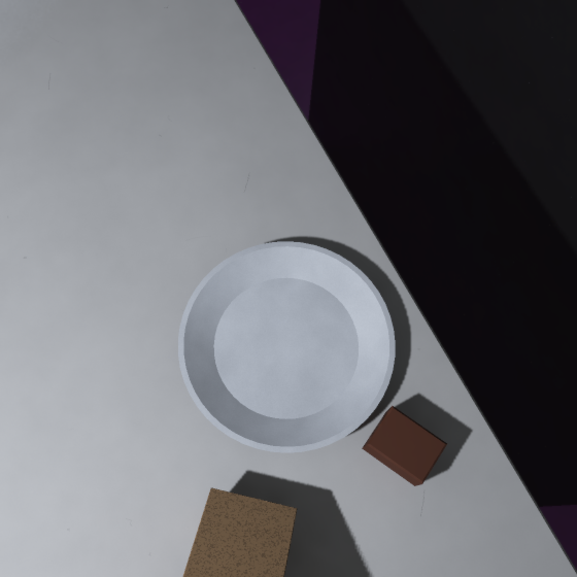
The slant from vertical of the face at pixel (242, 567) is 57 degrees.
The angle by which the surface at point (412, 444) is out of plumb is 90 degrees.
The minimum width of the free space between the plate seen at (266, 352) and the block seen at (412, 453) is 0.008 m.
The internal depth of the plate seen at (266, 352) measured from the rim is 0.012 m.
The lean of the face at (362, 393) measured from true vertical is 58 degrees.
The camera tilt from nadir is 19 degrees.
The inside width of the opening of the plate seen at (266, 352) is 0.143 m.
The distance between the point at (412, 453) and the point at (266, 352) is 0.121 m.
